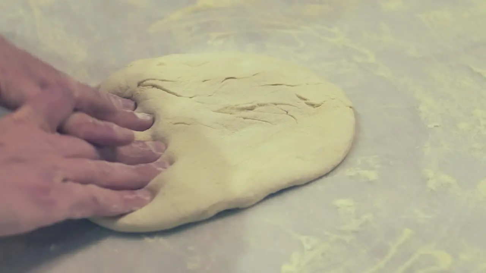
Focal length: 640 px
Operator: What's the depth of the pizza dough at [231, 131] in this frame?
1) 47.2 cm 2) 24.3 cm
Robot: 1) 47.2 cm
